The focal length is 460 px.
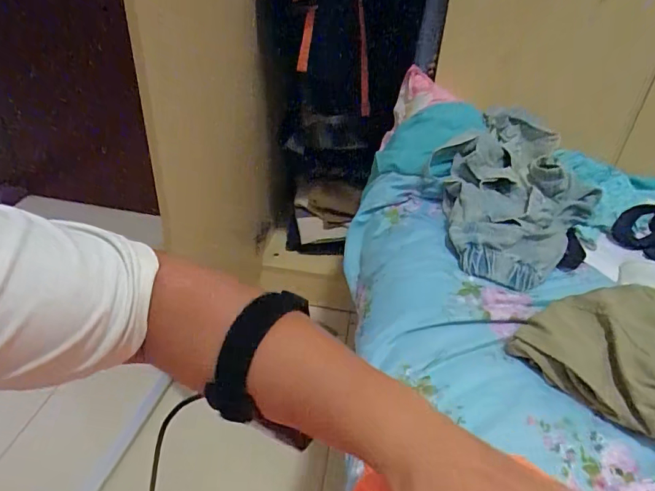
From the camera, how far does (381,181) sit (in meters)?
0.782

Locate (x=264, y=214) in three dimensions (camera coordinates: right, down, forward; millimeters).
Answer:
(-157, -78, 1156)

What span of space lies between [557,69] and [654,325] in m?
0.554

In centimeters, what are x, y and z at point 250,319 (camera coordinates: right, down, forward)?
(-4.4, 4.2, 26.4)

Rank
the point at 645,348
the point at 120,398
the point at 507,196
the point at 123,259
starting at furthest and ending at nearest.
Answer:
the point at 120,398
the point at 507,196
the point at 645,348
the point at 123,259

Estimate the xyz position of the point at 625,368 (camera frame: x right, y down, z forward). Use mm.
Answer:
(292, 120, 449)

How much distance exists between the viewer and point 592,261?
659 millimetres

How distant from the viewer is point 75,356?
24.9cm

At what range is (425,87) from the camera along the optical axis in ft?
2.697

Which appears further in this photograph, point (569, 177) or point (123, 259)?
point (569, 177)

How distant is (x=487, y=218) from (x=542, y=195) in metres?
0.141

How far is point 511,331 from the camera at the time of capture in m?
0.520

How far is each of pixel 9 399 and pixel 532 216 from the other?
0.870 metres

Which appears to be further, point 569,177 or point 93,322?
point 569,177

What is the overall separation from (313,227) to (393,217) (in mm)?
481

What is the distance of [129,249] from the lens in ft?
0.938

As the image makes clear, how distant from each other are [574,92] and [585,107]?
0.044m

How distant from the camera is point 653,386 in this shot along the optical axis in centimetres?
43.1

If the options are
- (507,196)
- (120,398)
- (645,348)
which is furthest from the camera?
(120,398)

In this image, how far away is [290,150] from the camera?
4.210ft

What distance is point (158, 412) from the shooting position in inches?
32.00

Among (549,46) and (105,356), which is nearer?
(105,356)

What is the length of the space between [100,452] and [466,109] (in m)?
0.870
